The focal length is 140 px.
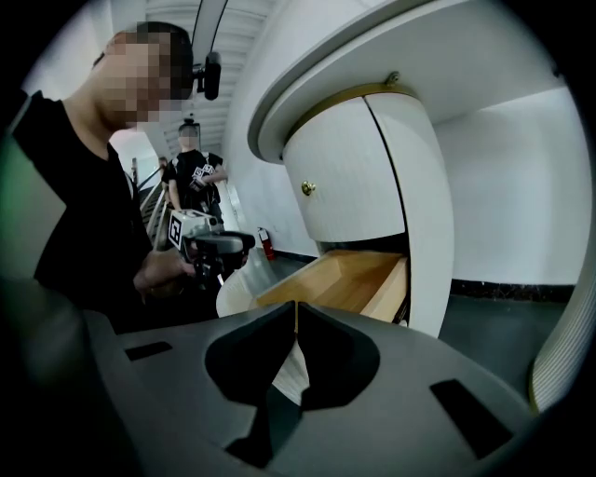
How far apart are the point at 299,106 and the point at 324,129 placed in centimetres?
6.0

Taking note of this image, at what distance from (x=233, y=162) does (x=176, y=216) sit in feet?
8.28

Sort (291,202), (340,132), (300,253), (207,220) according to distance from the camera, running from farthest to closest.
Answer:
(300,253)
(291,202)
(207,220)
(340,132)

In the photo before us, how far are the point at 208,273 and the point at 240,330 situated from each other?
24.4 cm

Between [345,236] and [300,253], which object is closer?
[345,236]

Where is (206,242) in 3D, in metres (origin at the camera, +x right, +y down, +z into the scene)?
(-0.162, 0.013, 0.218)

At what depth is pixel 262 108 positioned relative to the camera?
0.19m

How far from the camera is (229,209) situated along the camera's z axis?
11.394 ft

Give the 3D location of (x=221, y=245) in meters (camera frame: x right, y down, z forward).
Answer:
(-0.129, 0.017, 0.213)

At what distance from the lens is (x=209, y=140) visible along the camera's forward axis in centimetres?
236.0

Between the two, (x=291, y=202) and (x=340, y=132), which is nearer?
(x=340, y=132)

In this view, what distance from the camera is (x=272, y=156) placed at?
0.35 meters

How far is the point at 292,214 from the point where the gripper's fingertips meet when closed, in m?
1.24

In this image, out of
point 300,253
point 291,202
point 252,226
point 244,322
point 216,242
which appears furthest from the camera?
point 252,226

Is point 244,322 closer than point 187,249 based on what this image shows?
Yes

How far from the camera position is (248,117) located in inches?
51.81

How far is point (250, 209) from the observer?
2.23 meters

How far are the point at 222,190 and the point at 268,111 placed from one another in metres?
3.99

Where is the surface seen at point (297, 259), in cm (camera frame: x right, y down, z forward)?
(-2.7, 26.9, 155.9)

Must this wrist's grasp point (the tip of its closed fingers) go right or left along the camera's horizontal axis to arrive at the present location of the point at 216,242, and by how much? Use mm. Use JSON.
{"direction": "left", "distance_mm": 132}

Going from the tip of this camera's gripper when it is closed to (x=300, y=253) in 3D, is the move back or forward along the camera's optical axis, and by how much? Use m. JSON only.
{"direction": "forward", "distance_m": 1.382}

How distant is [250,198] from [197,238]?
207.0cm

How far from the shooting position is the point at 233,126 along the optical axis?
1.71 m

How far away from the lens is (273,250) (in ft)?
6.55

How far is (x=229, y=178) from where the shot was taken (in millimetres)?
2697

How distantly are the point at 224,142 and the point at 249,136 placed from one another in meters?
2.89

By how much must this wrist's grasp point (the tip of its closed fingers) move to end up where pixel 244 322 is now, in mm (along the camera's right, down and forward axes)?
(-24, -4, -38)
